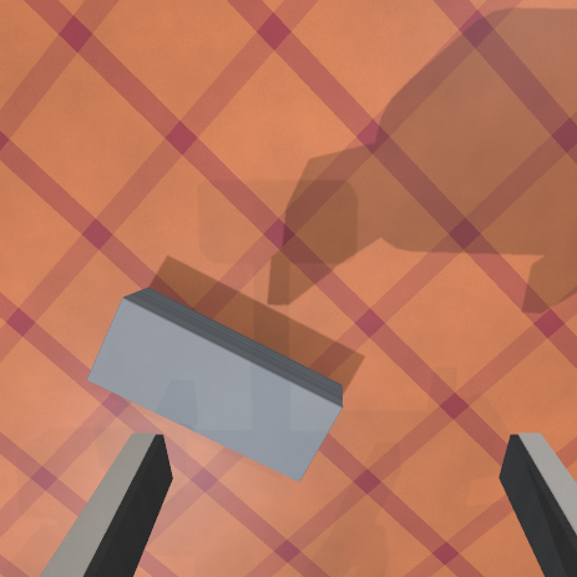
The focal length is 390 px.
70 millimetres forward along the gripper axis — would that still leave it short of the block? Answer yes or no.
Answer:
no
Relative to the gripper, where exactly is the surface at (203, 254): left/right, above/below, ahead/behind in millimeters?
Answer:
58 millimetres left, 37 millimetres up, 78 millimetres forward
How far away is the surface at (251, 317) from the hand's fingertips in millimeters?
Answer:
80 millimetres
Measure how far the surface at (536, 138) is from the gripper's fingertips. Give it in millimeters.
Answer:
148 millimetres
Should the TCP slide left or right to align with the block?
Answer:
left
